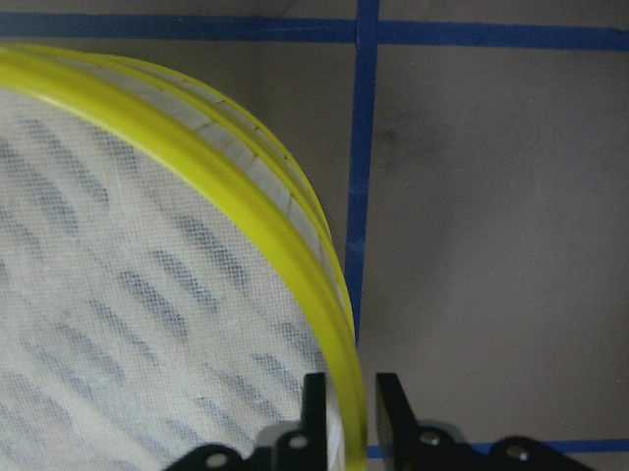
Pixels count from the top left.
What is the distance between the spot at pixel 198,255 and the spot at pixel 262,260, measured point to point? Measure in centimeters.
~2.3 cm.
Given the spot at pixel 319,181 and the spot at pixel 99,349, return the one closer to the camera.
The spot at pixel 99,349.
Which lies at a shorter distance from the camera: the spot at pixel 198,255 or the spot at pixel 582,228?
The spot at pixel 198,255.
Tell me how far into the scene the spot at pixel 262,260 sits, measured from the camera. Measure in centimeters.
~15.6 cm.
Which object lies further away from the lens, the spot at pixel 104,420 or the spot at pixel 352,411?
The spot at pixel 104,420.
